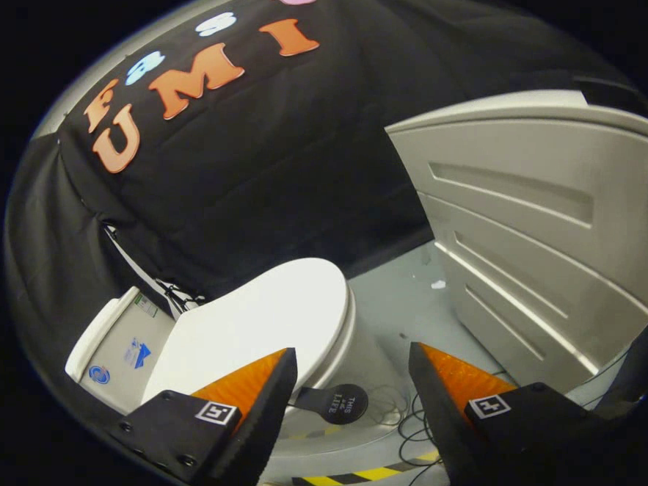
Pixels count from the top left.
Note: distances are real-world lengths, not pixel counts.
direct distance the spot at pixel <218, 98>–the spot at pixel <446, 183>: 37.3 in
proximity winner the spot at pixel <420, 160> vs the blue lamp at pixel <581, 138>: blue lamp not found
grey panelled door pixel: <536, 233>
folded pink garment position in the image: can't see any folded pink garment
